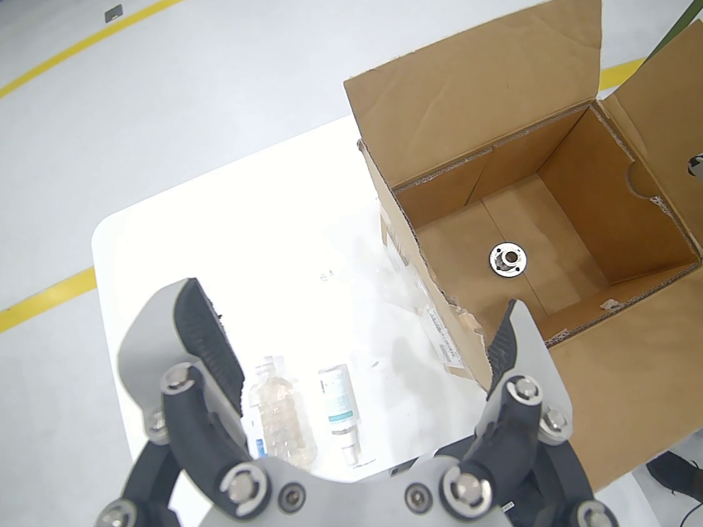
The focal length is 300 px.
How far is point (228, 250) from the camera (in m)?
0.530
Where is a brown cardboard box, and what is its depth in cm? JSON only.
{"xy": [487, 140], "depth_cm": 35.1}
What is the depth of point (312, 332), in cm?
49.1
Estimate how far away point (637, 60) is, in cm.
124.4
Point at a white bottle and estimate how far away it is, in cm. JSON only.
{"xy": [335, 380], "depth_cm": 43.8}
